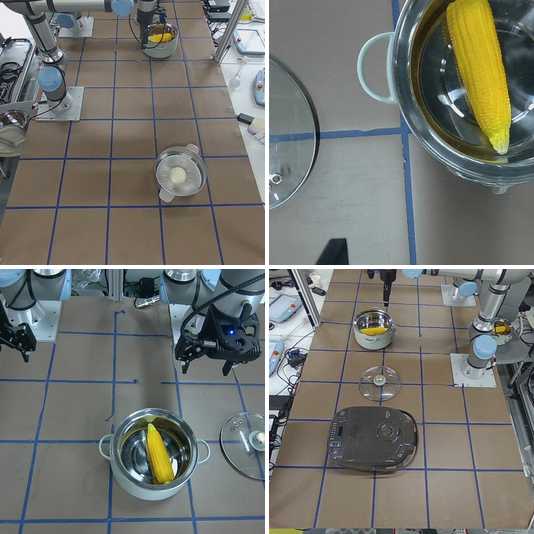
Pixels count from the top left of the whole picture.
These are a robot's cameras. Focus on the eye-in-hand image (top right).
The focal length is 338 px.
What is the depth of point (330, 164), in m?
0.48
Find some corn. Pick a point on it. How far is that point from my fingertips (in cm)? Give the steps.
Where the fingertips would meet: pixel (448, 247), depth ≈ 15.9 cm
Corn: pixel (480, 68), depth ≈ 36.8 cm
Ahead = object depth − fingertip depth = 36.8 − 15.9 = 20.9 cm
Right of the fingertips ≈ 5.0 cm
Down from the fingertips ≈ -14.4 cm
Distance = √(ahead² + right² + down²) = √(20.9² + 5.0² + (-14.4)²) = 25.9 cm
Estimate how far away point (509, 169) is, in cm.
35.2
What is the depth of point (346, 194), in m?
0.49
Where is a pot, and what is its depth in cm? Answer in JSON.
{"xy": [405, 68], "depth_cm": 33.8}
